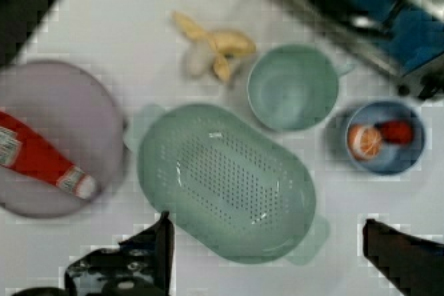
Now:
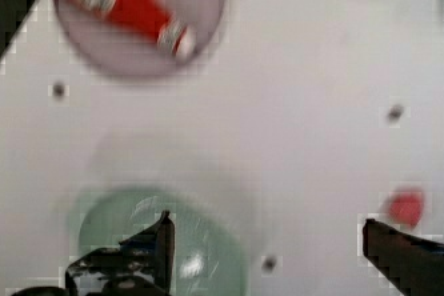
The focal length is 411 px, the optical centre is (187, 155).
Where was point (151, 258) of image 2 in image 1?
on the gripper
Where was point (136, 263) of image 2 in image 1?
on the gripper
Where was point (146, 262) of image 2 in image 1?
on the gripper
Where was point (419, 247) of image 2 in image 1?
on the gripper
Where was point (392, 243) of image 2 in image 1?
on the gripper
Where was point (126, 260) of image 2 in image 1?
on the gripper
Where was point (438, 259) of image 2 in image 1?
on the gripper
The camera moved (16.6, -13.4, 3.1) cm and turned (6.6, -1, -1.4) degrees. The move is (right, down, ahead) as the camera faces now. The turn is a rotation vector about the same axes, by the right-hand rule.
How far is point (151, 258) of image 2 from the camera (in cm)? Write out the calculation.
In image 1: it moves with the camera, so can't triangulate
Depth by eye ≈ 12.0 cm
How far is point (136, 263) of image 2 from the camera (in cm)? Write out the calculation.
In image 1: it moves with the camera, so can't triangulate
Depth by eye ≈ 11.7 cm
